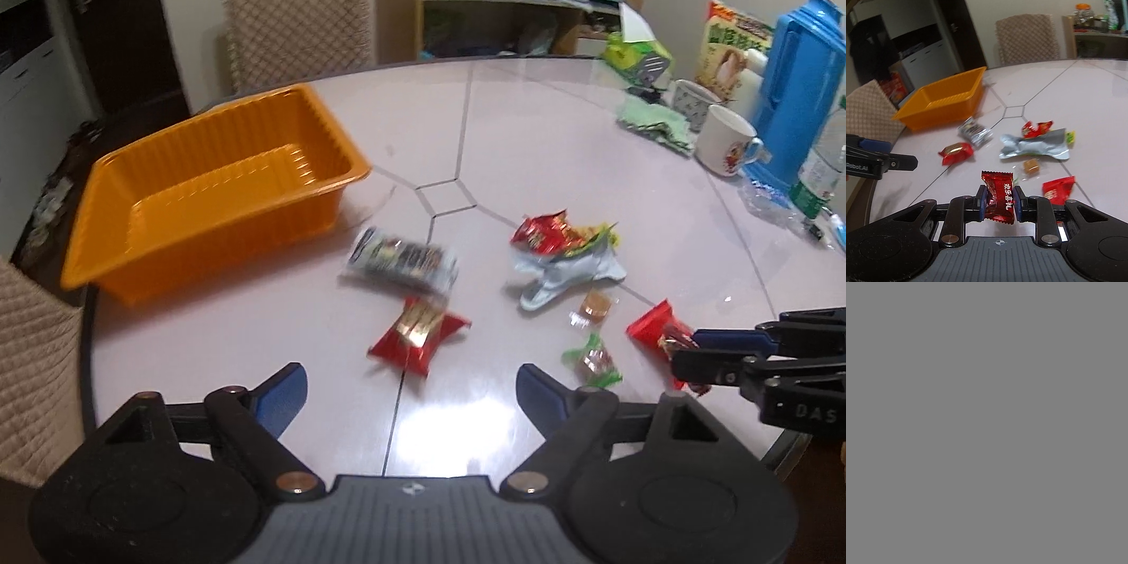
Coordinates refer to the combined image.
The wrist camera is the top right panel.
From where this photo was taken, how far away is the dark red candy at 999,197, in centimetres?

It's 13.2 centimetres away.

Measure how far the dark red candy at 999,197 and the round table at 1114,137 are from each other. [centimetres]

Straight line: 25.3 centimetres.

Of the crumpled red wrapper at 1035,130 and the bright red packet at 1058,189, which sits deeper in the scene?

The crumpled red wrapper, it's more distant.

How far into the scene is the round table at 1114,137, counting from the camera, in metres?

0.245 metres from the camera.

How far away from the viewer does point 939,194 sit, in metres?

Point 939,194 sits about 0.283 metres away.

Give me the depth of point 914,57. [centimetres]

Roughly 220.3 centimetres.

